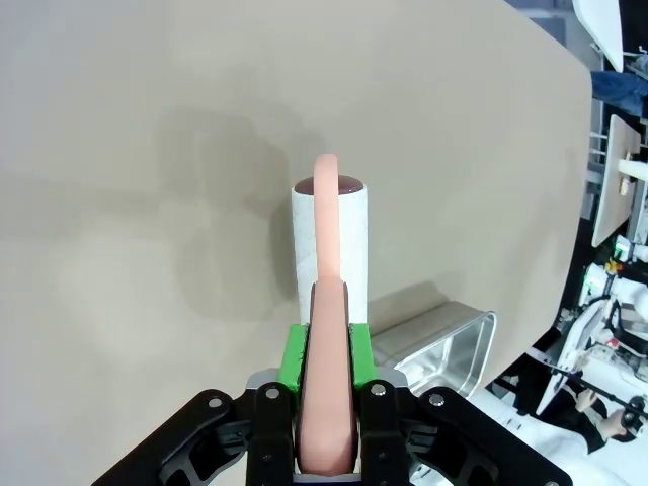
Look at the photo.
farther item, the spot at (281,195) vs the spot at (598,84): spot at (598,84)
the spot at (72,116)/the spot at (297,381) farther from lens: spot at (72,116)
the spot at (79,457) depth (inches): 7.9
the spot at (41,96) camera depth (inches): 5.5
the spot at (597,25) depth (from camera) (inches): 23.0
estimated 3D distance, the spot at (79,457) to the spot at (72,116) (inches): 9.3
